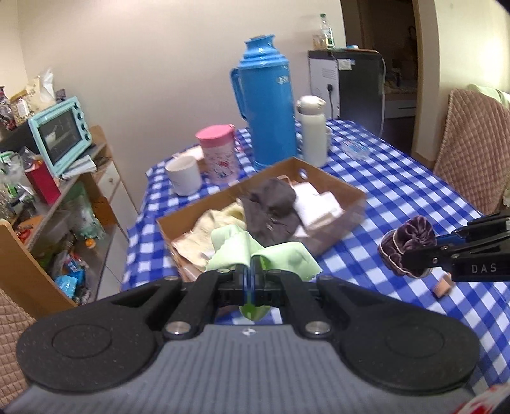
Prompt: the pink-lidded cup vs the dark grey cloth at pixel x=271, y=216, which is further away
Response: pink-lidded cup

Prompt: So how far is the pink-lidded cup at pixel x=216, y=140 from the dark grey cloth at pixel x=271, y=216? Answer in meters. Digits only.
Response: 0.254

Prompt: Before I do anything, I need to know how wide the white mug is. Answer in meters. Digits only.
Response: 0.075

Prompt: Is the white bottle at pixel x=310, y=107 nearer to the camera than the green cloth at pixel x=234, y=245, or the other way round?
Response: green cloth

